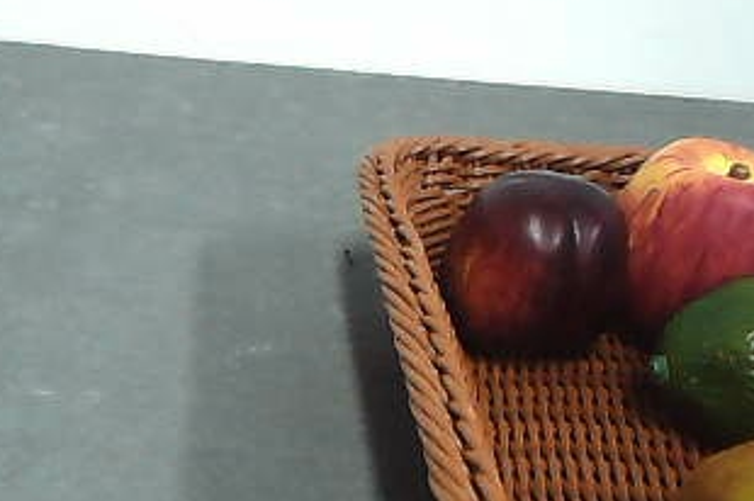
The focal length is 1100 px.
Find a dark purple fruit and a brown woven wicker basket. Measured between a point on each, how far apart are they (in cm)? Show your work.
Dark purple fruit: at (538, 249), depth ≈ 36.5 cm
Brown woven wicker basket: at (560, 468), depth ≈ 34.2 cm
Offset in the image plane ≈ 7.1 cm
Depth offset = 36.5 - 34.2 = 2.3 cm
Total distance = √(offset in the image plane² + depth offset²) = √(7.1² + 2.3²) = 7.5 cm
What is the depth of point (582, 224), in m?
0.37
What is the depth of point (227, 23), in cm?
70.3
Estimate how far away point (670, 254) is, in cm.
37.6
